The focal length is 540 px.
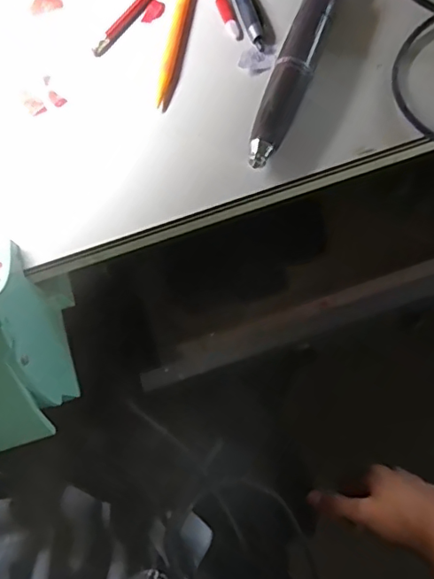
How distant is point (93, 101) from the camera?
0.385 meters

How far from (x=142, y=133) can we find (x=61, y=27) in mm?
112

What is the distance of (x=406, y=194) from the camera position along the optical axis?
1.778ft

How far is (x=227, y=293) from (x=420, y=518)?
26.8 cm

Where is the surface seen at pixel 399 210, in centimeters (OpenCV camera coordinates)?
(18.1, -7.9, 53.4)

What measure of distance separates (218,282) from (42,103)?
0.227m

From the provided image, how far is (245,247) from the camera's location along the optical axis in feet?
1.729

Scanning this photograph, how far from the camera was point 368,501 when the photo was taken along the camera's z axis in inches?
20.58

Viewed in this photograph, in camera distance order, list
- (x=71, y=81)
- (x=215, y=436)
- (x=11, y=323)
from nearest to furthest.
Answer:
(x=11, y=323), (x=71, y=81), (x=215, y=436)

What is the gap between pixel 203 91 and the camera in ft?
1.259

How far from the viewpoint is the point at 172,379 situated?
41.8 cm

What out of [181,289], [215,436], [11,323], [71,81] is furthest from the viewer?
[181,289]

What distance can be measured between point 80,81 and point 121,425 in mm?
259

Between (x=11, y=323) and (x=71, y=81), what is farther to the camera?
(x=71, y=81)

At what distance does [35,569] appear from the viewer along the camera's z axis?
0.348m

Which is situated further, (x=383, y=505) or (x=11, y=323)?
(x=383, y=505)

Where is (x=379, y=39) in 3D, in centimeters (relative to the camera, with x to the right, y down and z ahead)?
(11.9, -18.3, 38.9)

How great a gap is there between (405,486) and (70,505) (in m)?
0.331

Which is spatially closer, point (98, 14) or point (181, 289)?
point (98, 14)

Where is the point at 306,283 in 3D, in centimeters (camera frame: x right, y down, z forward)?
(8.7, -0.6, 52.4)

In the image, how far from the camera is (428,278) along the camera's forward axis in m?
0.442

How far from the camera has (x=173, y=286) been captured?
50.2cm

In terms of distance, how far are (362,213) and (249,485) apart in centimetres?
28.0
